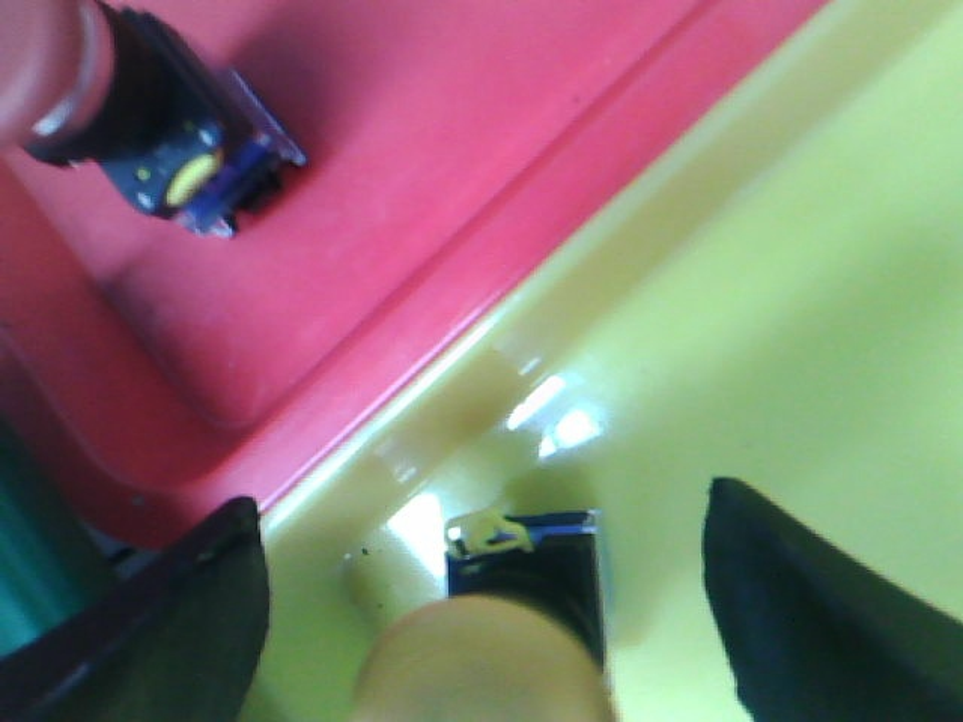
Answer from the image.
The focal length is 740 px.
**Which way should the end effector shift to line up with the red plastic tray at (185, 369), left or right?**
Left.

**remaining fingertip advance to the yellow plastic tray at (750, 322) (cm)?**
6.0 cm.

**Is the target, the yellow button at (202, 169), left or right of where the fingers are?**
Left.

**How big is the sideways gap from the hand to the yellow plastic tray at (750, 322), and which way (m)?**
Right 0.058 m.

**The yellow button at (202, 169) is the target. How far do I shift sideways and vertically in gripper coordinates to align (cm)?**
Left 6.0 cm; up 5.1 cm.

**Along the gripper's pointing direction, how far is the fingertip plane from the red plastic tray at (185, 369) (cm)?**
8.1 cm.

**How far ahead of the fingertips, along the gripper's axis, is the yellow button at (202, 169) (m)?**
0.057 m.

